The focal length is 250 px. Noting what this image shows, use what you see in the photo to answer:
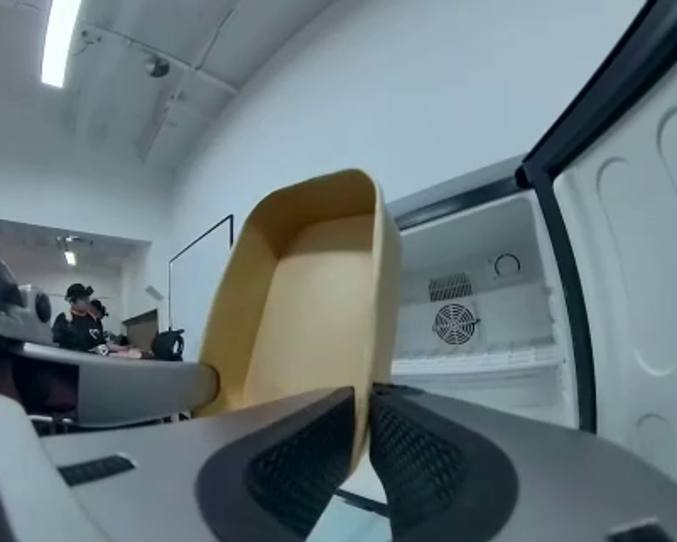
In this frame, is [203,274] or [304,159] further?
[203,274]

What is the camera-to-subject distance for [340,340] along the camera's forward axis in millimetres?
152

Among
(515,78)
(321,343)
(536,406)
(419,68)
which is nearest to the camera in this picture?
(321,343)

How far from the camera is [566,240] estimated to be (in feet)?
0.527

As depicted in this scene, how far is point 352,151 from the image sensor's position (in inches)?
40.40

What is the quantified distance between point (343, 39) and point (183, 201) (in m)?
2.243

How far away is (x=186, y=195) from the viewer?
2.443 m

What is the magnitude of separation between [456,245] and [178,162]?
3.609 m

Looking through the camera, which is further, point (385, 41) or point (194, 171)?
point (194, 171)

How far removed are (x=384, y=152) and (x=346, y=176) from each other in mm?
888

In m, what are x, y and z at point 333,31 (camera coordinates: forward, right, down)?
(1.200, -0.061, -1.456)

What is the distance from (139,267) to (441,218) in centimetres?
402.2

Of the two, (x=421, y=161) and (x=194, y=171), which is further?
(x=194, y=171)

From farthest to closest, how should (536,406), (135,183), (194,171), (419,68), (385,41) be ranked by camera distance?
(135,183)
(194,171)
(385,41)
(419,68)
(536,406)

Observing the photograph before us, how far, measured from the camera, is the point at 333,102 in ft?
3.699

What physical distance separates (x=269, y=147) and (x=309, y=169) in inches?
18.28

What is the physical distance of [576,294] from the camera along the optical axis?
0.156m

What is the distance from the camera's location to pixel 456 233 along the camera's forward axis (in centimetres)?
33.0

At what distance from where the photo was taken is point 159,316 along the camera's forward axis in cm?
280.2

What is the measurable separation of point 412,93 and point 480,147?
0.381 metres

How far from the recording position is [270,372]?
15.8cm

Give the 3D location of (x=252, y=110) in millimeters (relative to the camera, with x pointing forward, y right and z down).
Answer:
(1686, -665, -1193)

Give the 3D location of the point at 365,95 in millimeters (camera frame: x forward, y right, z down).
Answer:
(1000, 110, -789)
